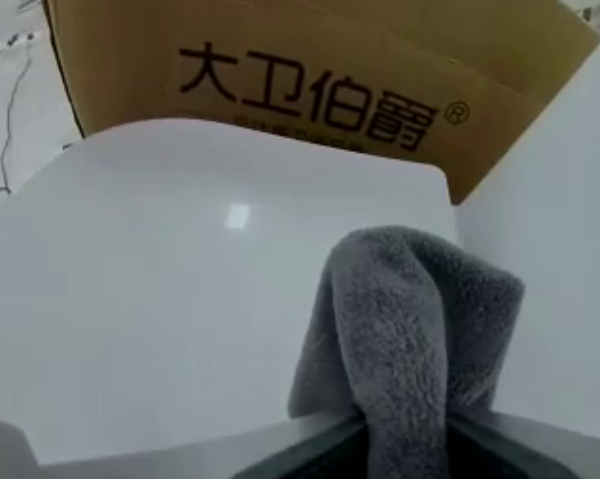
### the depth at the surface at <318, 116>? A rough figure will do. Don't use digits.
Three hundred seventy-seven millimetres

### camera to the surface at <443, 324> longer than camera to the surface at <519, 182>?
No

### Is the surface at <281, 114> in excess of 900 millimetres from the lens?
No

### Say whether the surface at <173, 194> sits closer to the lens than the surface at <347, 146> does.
Yes

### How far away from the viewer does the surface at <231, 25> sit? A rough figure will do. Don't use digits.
Three hundred seven millimetres

